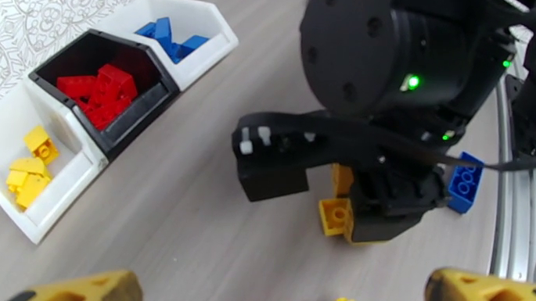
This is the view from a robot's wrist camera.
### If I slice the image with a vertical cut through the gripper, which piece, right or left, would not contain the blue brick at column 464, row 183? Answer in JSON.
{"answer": "left"}

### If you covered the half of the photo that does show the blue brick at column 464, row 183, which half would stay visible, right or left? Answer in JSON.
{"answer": "left"}

